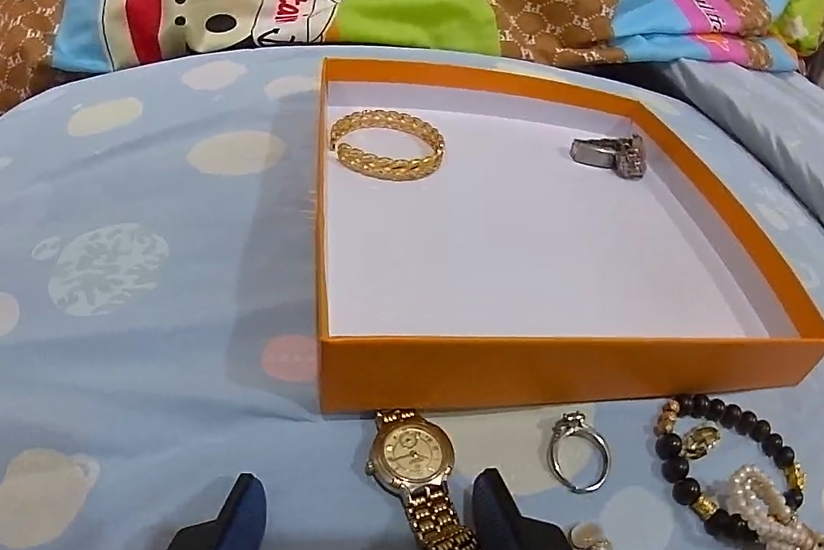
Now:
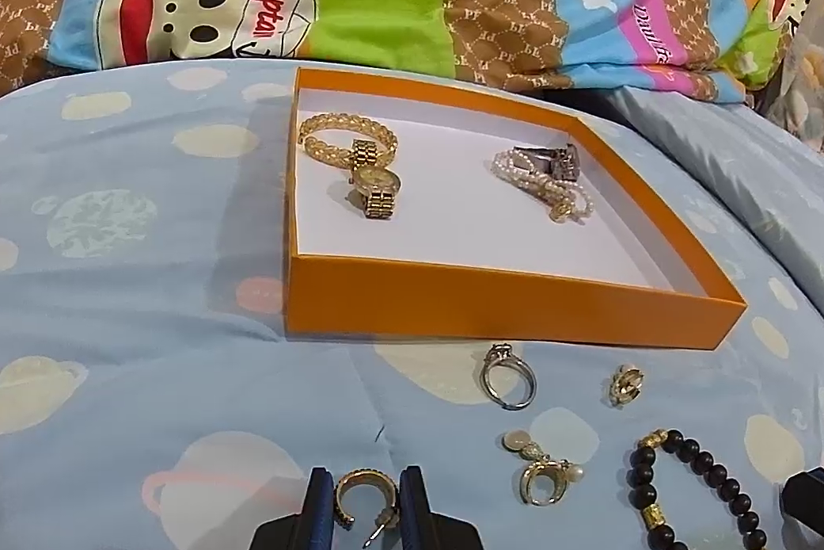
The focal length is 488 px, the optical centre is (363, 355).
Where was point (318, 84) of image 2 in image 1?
[349, 75]
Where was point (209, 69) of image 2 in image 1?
[227, 63]
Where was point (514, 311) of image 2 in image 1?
[588, 377]
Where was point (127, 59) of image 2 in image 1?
[140, 57]
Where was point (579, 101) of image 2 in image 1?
[634, 76]
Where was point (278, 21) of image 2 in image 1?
[301, 3]
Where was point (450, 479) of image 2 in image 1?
out of view
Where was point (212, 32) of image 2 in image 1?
[230, 21]
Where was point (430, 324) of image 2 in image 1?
[491, 396]
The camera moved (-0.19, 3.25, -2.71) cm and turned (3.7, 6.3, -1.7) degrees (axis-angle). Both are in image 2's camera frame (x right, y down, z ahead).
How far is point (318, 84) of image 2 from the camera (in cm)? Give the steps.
Same point in image 1: (349, 75)
Lens distortion: too large to triangulate
Depth ≈ 28.1 cm
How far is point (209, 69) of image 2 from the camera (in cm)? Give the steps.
Same point in image 1: (227, 63)
Lens distortion: too large to triangulate
Depth ≈ 33.0 cm
